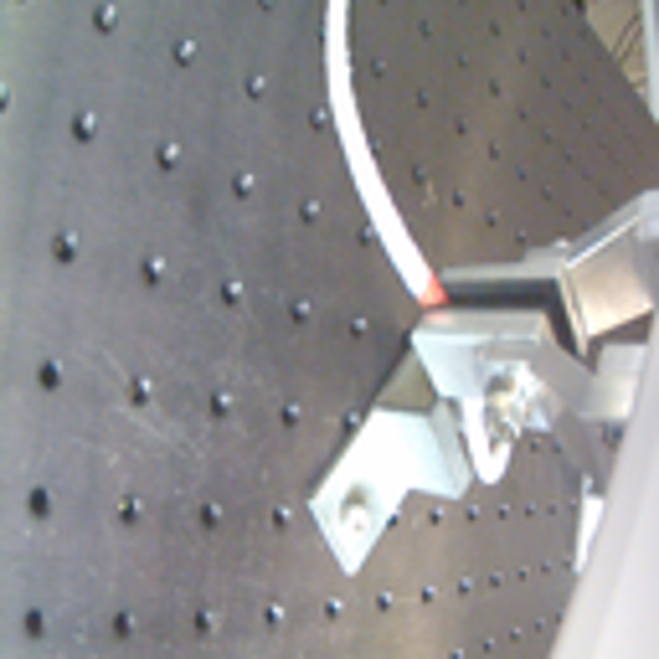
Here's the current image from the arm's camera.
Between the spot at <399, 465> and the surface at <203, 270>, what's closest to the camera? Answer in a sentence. Comparing the spot at <399, 465> and the surface at <203, 270>, the smaller distance from the camera belongs to the surface at <203, 270>.
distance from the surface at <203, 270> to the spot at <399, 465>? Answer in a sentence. The direct distance between the surface at <203, 270> and the spot at <399, 465> works out to 8.9 centimeters.
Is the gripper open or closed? The photo doesn't show the gripper's jaws clearly enough to tell whether it is open or closed.
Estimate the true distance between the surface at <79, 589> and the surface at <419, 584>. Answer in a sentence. From the surface at <79, 589> to the surface at <419, 584> it is 13.0 centimeters.
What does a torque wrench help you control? A torque wrench helps you control how tightly a bolt or nut is fastened.
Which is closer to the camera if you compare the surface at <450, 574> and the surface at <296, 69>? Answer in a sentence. Weighing the surface at <450, 574> against the surface at <296, 69> for camera distance, the nearer is the surface at <296, 69>.
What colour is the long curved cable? The long curved cable is white.
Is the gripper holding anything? It isn't clear from this view whether the gripper is holding or touching anything.
